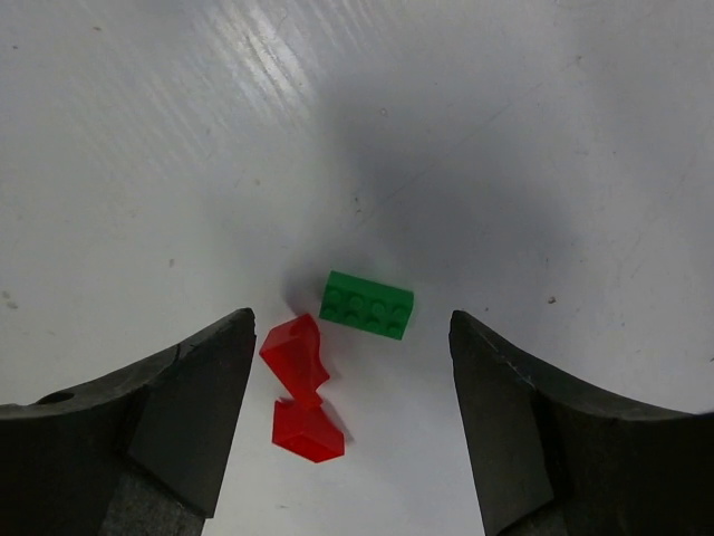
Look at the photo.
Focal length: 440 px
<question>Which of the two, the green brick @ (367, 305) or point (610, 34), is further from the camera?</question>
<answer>green brick @ (367, 305)</answer>
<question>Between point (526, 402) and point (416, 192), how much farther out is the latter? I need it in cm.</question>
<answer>6.3</answer>
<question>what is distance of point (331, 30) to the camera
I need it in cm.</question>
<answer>12.3</answer>
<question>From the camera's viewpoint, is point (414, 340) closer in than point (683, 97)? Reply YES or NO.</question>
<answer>NO.</answer>
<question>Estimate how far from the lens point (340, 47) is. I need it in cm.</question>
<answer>12.5</answer>
